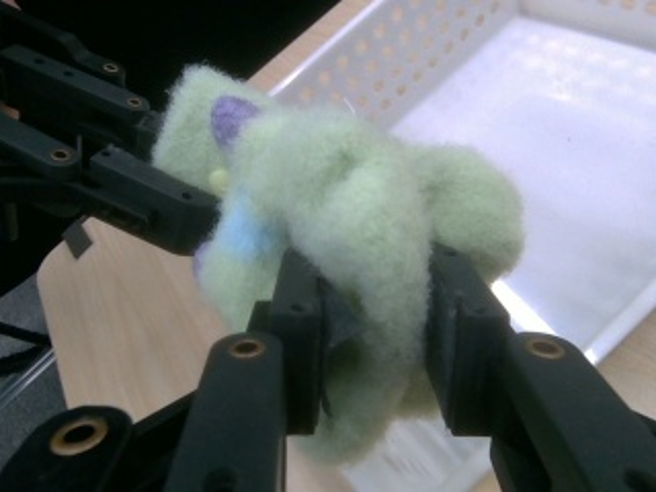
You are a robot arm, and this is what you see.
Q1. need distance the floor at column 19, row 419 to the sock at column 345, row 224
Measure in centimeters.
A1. 148.4 cm

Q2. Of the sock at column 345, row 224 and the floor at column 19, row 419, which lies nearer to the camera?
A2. The sock

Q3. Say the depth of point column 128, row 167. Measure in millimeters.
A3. 142 mm

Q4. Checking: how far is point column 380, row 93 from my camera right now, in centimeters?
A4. 29.6 cm

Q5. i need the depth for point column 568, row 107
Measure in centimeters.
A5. 26.9 cm

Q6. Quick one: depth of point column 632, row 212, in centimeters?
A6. 22.5 cm

